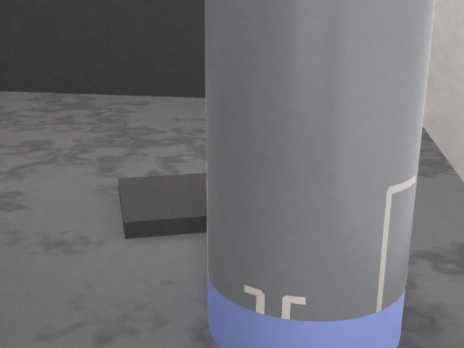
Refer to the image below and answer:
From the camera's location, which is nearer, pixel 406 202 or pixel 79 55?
pixel 406 202

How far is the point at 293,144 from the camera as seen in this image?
11.3cm

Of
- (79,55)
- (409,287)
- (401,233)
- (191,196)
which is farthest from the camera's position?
(79,55)

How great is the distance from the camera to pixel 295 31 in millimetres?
107

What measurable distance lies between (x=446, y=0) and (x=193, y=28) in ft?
7.985

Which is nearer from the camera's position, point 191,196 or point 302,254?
point 302,254

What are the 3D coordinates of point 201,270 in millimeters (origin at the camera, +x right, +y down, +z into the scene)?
(-10, 31, 181)

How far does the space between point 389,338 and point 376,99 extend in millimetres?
59

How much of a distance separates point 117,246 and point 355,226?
0.345 feet

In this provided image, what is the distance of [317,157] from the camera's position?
0.113 meters

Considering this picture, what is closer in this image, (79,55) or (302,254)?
(302,254)

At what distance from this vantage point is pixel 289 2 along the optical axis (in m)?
0.106

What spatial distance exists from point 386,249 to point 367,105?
3.3 centimetres

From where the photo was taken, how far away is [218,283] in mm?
135

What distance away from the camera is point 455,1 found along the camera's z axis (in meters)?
2.575

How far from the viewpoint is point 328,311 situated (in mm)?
123

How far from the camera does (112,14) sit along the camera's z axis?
513 millimetres

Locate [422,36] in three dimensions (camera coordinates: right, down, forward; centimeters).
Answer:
(3.9, -2.8, 11.5)

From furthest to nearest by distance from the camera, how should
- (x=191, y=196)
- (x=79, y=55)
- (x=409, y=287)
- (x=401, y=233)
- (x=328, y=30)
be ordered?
(x=79, y=55)
(x=191, y=196)
(x=409, y=287)
(x=401, y=233)
(x=328, y=30)

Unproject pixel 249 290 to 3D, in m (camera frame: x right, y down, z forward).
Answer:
(0.004, 0.026, 0.127)

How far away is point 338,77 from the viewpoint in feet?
0.355
